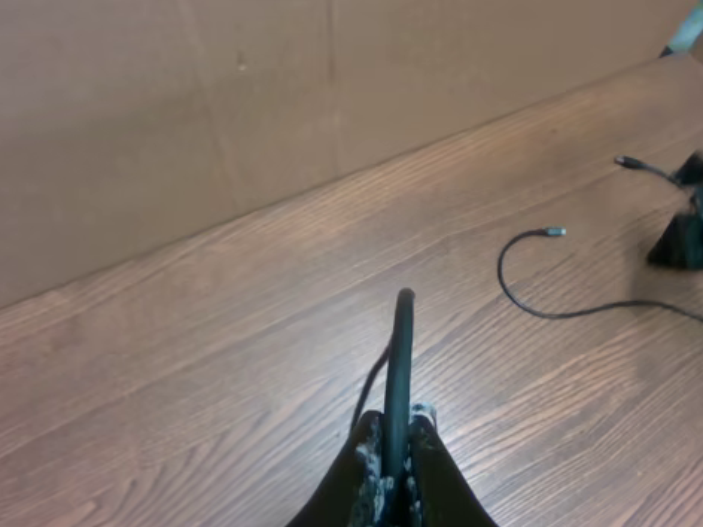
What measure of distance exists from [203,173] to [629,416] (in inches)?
22.92

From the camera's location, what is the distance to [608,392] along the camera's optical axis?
55.6 centimetres

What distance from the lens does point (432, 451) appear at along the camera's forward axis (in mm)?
73

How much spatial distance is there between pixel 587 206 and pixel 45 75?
0.664m

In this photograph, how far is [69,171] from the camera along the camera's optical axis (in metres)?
0.508

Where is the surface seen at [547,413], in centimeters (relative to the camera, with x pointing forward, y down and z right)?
(54.6, 17.6, 23.1)

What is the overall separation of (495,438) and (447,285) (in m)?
0.198

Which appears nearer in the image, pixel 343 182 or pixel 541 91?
pixel 343 182

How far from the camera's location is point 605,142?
29.69 inches

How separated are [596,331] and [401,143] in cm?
37.9

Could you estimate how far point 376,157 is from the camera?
2.344 feet

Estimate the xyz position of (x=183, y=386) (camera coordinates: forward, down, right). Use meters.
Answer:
(0.567, 0.139, -0.187)

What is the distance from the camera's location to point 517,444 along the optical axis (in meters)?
0.530

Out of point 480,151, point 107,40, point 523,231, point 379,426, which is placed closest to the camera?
point 379,426

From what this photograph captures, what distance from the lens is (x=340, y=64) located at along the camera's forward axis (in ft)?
1.801

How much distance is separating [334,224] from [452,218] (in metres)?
0.166

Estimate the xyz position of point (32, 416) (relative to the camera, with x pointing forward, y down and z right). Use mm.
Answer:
(552, 164, -341)

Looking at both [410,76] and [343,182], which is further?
[343,182]

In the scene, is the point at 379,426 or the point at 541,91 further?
the point at 541,91

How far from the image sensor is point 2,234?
531mm

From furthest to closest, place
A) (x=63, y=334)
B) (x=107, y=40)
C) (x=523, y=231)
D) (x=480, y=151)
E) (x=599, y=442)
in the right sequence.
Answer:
(x=480, y=151)
(x=523, y=231)
(x=63, y=334)
(x=599, y=442)
(x=107, y=40)

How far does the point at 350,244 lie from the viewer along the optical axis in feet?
2.161

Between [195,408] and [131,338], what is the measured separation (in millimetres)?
119
